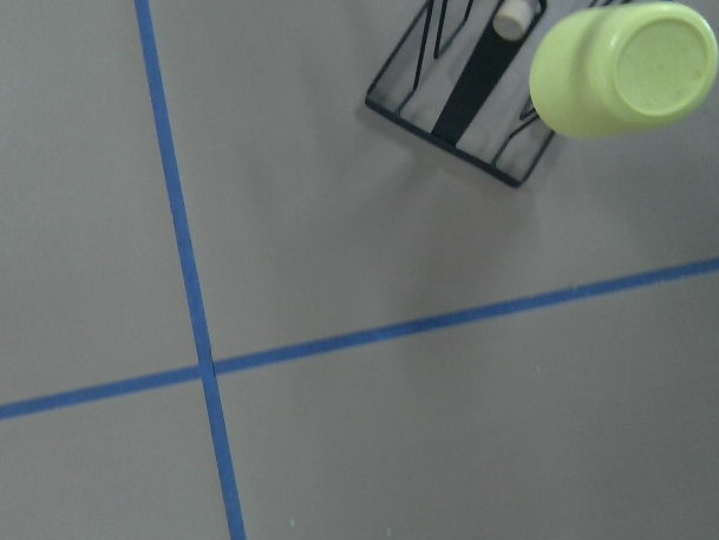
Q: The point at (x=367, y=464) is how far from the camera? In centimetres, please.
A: Estimated at 37.6 cm.
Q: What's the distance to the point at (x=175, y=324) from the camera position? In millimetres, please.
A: It's roughly 377 mm from the lens.
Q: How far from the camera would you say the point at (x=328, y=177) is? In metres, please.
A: The camera is 0.398 m from the point at (x=328, y=177).
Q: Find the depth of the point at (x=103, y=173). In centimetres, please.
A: It's about 38.6 cm away.
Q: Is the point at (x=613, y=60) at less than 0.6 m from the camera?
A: yes
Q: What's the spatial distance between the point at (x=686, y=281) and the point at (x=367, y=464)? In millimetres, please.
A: I'd say 272 mm.
